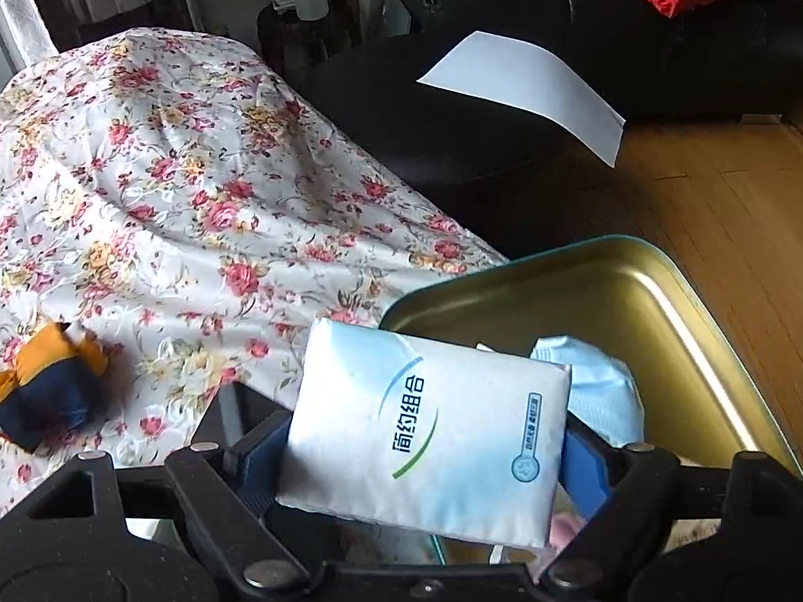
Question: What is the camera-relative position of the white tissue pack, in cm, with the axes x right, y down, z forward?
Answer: (-0.4, 2.9, 11.2)

